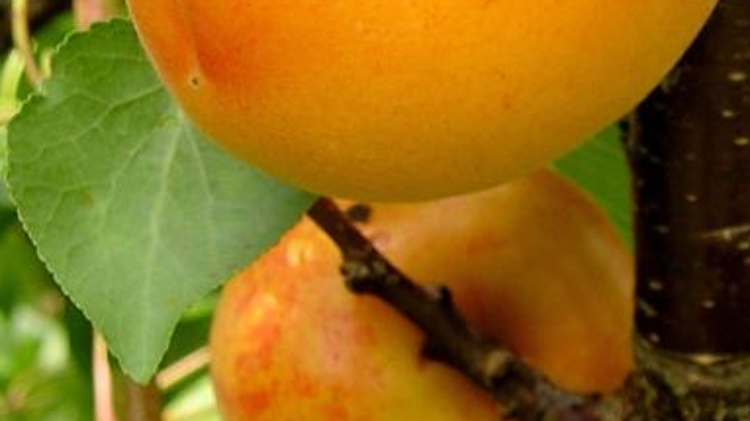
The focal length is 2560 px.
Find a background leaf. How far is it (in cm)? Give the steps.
Location: (134, 194)
Edge pixels: (63, 46), (188, 304)
Apparent size = sqrt((188 - 63)^2 + (304 - 46)^2) = 287 px
Physical size ≈ 2.4 cm
Distance = focal length * physical size / apparent size = 2560 * 2.4 / 287 = 21.4 cm
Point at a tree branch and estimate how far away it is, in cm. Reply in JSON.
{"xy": [467, 343], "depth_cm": 24.6}
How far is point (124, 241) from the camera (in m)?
0.21
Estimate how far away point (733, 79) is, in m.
0.22
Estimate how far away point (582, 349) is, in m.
0.26
